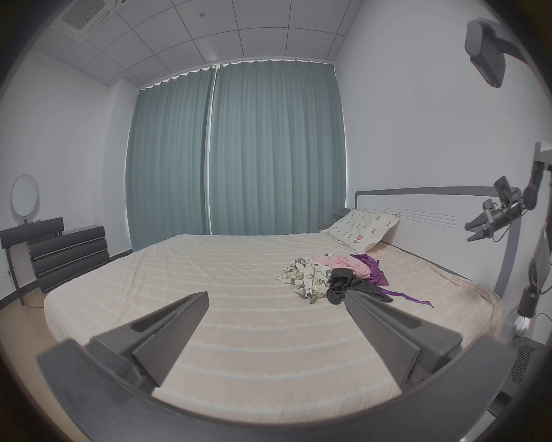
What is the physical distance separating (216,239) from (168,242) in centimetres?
46.8

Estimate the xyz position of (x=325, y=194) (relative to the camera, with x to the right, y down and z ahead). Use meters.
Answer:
(0.652, -0.348, 1.872)

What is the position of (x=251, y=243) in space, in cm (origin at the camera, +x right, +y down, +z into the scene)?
(-19.9, 19.5, 125.2)

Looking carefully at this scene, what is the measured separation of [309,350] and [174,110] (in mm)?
2824

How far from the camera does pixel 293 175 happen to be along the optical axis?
180.0cm

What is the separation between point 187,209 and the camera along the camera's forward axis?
182.0 centimetres

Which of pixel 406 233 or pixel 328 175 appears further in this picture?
pixel 328 175

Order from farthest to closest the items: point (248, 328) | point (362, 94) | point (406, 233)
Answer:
point (362, 94) → point (406, 233) → point (248, 328)

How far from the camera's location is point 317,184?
1839mm

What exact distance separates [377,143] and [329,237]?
0.991 meters

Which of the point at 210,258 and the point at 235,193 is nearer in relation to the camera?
the point at 210,258

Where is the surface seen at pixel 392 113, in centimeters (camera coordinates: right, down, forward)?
(92.3, -84.6, 82.1)

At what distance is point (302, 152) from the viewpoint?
1761 millimetres

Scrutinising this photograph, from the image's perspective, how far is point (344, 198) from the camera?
6.094ft

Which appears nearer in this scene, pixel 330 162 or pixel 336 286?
pixel 336 286

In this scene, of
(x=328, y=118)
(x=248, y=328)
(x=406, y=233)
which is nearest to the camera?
(x=248, y=328)

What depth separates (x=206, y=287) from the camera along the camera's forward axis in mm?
577

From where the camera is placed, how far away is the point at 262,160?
176.4 centimetres

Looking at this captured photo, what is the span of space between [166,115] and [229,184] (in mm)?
1533

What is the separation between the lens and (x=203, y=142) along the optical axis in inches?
67.04

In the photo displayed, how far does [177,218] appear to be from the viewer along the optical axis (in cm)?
183.7

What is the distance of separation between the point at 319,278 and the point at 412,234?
77.0 cm

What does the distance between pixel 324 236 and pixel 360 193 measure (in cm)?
61.2
